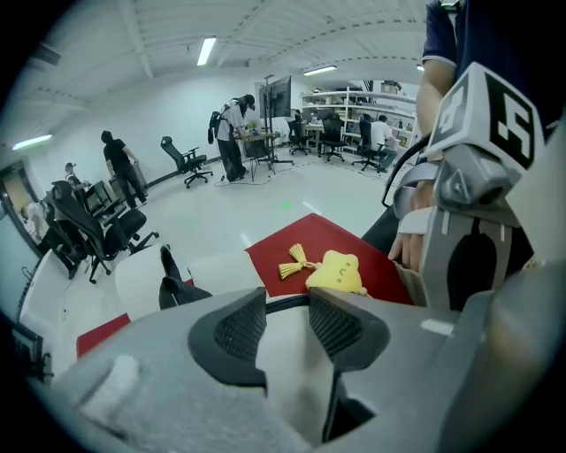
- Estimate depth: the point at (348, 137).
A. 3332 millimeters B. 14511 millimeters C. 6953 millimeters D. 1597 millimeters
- A
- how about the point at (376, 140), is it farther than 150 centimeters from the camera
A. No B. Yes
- B
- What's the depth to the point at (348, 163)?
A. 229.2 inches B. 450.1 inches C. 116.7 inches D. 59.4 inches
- C
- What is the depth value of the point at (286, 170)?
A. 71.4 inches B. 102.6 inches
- B
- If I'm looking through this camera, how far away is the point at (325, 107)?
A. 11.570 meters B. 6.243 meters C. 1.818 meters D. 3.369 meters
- D
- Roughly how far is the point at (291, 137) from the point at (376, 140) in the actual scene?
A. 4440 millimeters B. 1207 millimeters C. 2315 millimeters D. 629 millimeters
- C
